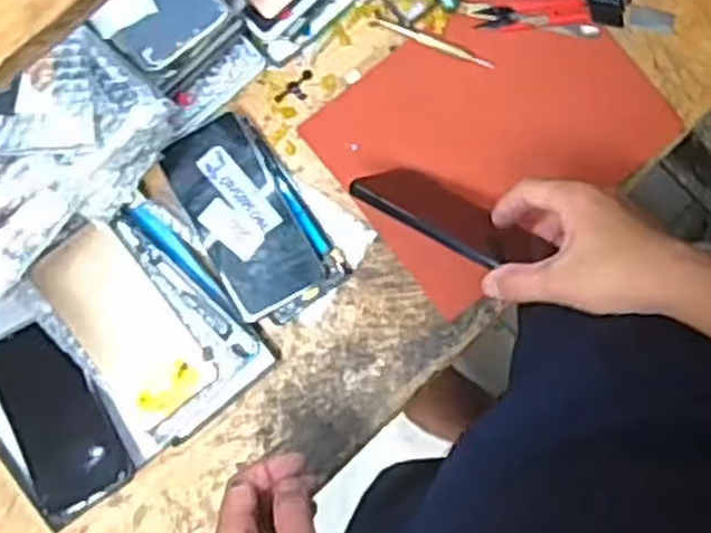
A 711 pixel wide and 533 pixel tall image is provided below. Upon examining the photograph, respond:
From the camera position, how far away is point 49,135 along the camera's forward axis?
0.575m

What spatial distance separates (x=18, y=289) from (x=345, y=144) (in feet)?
0.907

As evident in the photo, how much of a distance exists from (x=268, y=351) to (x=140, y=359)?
97 millimetres

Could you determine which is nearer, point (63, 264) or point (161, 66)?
point (161, 66)

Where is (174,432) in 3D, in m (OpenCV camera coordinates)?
(-0.136, 0.124, 0.703)

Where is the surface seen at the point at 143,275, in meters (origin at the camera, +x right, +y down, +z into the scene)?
(-0.163, 0.003, 0.695)

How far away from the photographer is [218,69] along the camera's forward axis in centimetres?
68.9

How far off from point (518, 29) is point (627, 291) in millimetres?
276

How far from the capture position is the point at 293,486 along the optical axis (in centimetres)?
58.8

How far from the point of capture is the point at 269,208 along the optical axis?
69.4 cm

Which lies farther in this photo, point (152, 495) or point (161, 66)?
point (152, 495)

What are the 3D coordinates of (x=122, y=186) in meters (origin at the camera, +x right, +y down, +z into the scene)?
(-0.169, -0.062, 0.647)

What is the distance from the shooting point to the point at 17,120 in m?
0.568

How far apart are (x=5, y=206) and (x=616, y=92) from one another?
18.44 inches

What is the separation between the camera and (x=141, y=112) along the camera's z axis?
0.591 metres

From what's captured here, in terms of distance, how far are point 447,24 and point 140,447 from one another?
1.360 ft

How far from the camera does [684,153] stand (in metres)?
1.250

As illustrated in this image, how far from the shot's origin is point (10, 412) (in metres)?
0.721

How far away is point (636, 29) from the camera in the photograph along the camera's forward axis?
674 mm

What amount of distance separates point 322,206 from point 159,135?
140mm

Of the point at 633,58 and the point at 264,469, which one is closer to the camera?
the point at 264,469
